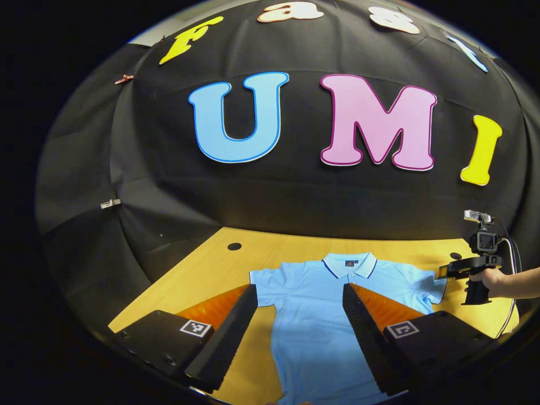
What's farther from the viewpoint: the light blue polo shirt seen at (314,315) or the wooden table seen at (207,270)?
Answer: The wooden table
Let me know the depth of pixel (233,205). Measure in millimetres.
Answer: Around 655 millimetres
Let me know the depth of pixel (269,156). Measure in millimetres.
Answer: Around 513 millimetres
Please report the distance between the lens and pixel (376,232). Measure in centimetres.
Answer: Around 53.6 centimetres
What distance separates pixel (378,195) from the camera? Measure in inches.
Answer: Around 18.8 inches
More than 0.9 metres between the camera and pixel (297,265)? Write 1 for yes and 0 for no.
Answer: 0
